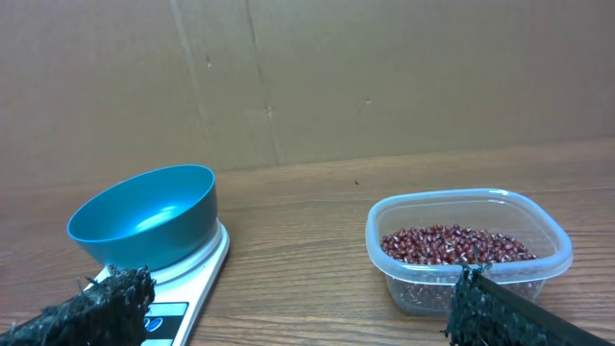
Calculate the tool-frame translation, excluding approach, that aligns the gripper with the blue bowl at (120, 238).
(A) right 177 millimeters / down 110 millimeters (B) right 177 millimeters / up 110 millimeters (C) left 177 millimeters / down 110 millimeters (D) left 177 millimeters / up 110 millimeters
C
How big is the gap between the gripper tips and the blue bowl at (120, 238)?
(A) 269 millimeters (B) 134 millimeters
A
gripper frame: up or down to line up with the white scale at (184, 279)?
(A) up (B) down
B
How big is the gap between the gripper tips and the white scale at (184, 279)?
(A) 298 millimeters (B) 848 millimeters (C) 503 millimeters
A
